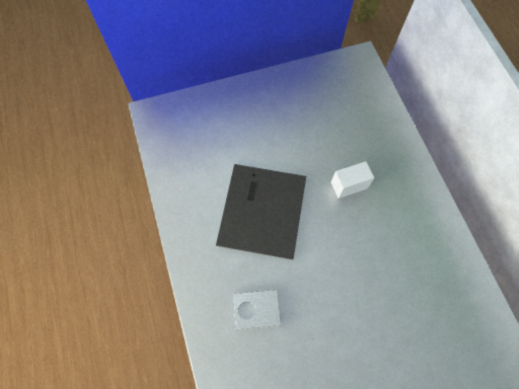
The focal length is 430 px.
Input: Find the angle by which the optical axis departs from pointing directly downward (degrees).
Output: Approx. 22 degrees.
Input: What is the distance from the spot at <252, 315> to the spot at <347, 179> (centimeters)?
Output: Approx. 34 cm.
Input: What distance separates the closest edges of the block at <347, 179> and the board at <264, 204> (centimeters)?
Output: Approx. 6 cm.
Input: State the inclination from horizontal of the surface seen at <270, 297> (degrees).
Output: Approx. 0 degrees.
